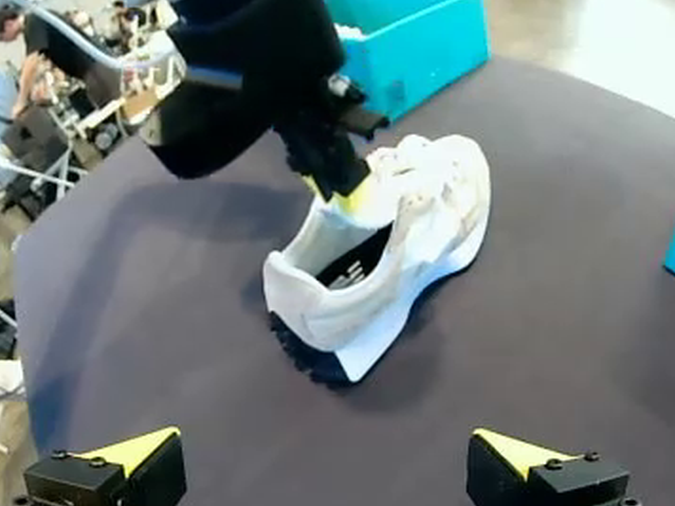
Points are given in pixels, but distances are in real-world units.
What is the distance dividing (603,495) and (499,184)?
414 millimetres

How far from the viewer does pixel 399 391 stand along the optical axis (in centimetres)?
30.8

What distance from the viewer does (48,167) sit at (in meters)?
2.131

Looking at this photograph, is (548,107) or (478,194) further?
(548,107)

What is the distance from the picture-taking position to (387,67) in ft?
1.648

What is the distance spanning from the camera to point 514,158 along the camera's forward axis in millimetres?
451

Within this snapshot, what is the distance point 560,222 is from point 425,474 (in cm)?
28.4

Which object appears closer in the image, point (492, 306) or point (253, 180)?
point (492, 306)

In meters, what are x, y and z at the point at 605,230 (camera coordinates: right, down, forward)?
(0.281, -0.031, 0.351)

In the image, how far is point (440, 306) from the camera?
1.148ft

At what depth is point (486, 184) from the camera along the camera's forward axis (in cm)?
38.2

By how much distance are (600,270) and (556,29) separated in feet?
10.725

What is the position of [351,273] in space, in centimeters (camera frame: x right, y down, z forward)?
(1.2, 1.8, 34.7)

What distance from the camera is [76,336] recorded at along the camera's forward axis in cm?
45.8

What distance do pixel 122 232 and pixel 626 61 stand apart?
314.1 cm

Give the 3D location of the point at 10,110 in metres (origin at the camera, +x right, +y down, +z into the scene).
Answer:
(-2.516, -1.196, 2.188)

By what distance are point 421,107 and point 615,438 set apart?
0.510m

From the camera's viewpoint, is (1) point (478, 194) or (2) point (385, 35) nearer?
(1) point (478, 194)

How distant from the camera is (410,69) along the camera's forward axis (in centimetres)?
53.2

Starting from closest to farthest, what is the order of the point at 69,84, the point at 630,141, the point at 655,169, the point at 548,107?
the point at 655,169 < the point at 630,141 < the point at 548,107 < the point at 69,84

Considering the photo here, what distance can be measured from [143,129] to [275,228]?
287 millimetres

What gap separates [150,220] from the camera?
1.889 ft

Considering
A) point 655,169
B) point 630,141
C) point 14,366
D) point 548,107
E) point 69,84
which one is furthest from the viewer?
point 69,84
